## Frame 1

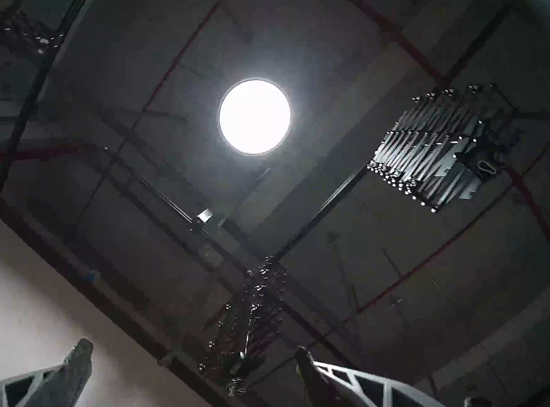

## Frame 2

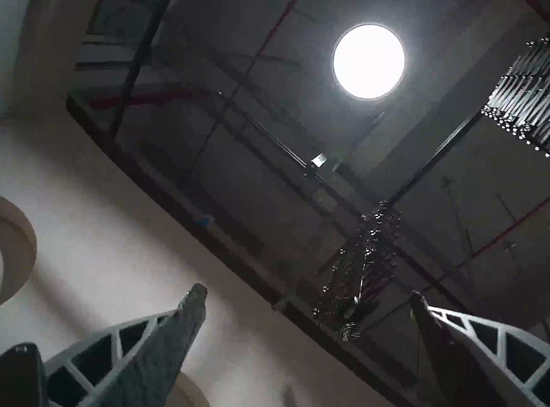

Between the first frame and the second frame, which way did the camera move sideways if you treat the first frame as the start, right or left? left
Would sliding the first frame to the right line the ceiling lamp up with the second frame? yes
